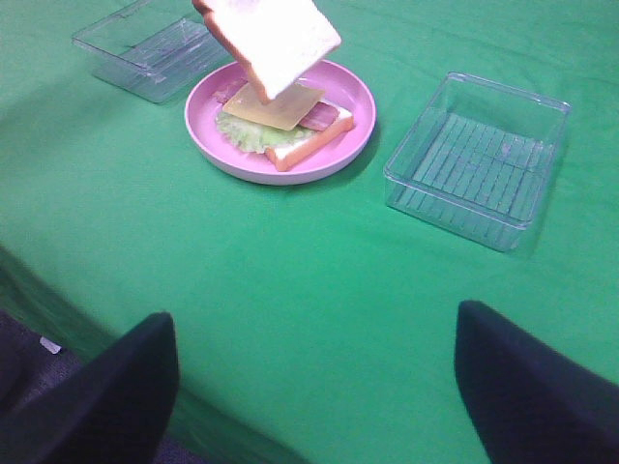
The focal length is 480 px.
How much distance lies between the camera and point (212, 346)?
37.4 cm

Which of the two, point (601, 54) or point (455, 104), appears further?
point (601, 54)

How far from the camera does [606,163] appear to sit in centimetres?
51.6

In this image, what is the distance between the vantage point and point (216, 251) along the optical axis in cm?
43.2

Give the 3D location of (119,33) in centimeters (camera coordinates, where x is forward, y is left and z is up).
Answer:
(65.1, 25.4, 24.2)

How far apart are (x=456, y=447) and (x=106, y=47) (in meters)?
0.595

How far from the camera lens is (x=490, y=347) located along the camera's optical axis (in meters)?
0.100

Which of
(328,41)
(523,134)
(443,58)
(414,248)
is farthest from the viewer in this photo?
(443,58)

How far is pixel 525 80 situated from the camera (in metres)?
0.616

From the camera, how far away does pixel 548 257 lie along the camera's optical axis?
17.09 inches

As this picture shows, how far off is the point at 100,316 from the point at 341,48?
45.8 cm

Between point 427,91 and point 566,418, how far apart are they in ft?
1.851

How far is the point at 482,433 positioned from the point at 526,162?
0.458 meters

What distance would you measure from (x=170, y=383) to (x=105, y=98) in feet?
1.765

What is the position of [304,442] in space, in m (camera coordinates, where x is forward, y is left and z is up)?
(0.332, 0.004, -0.156)

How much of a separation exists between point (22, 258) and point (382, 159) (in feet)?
1.163

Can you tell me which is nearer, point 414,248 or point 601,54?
point 414,248

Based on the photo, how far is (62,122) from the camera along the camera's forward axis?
0.546m

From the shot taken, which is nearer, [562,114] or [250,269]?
[250,269]

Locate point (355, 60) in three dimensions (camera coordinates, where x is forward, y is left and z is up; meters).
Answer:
(0.640, -0.060, 0.203)

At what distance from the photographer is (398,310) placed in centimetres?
39.5

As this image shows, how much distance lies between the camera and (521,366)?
88mm

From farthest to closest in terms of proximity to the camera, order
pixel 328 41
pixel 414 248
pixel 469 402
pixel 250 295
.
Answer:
1. pixel 328 41
2. pixel 414 248
3. pixel 250 295
4. pixel 469 402
